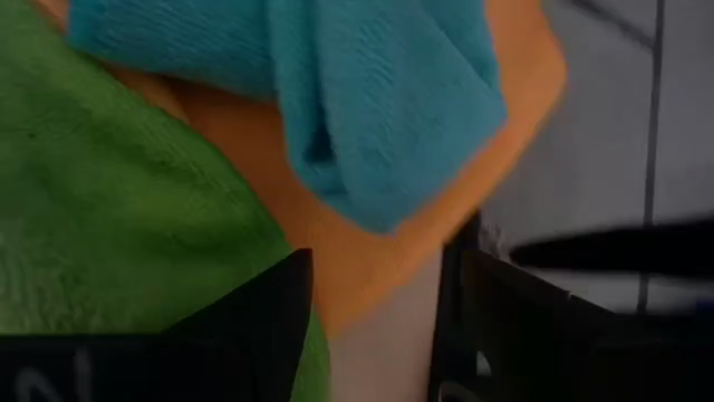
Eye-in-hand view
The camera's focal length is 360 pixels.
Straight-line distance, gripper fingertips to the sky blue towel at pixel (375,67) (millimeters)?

57

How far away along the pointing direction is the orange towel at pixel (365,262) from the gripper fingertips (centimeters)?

2.6

